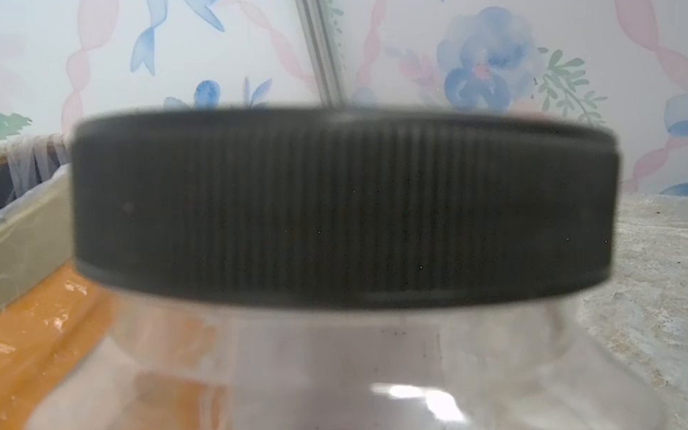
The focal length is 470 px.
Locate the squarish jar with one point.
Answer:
[347, 409]

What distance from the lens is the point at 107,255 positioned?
0.203ft

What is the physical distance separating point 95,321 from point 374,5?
66.4 cm

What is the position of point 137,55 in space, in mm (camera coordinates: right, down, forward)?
(-256, -182, 609)

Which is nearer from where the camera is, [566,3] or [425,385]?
[425,385]

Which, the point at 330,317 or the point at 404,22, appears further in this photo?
the point at 404,22

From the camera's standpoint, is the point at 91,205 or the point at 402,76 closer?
the point at 91,205

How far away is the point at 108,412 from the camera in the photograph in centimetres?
7.0

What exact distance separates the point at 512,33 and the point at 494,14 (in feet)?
0.11

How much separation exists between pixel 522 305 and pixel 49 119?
599 millimetres

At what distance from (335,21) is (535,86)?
0.34m

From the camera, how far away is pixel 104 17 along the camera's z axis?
1.900 feet

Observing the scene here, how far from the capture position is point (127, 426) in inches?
2.63

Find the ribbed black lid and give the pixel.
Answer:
[347,204]

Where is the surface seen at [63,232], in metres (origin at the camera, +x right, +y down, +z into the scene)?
(-0.117, 0.008, 0.200)

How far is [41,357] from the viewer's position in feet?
0.60

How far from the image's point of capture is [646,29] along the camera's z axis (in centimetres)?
55.4

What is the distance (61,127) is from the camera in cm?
54.8

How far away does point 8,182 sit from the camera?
13.04 inches
